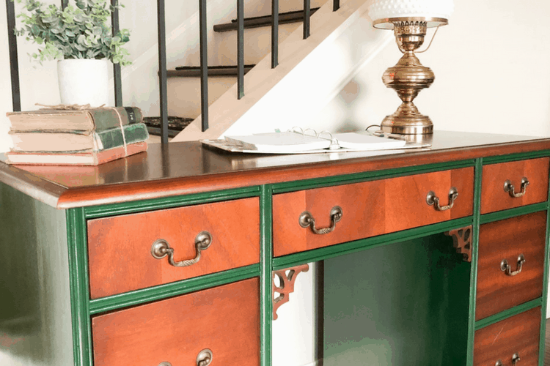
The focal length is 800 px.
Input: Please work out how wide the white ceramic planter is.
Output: It's about 0.3 feet across.
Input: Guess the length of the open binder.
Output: About 1.6 feet, I think.
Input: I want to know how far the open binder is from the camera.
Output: It's roughly 5.3 feet from the lens.
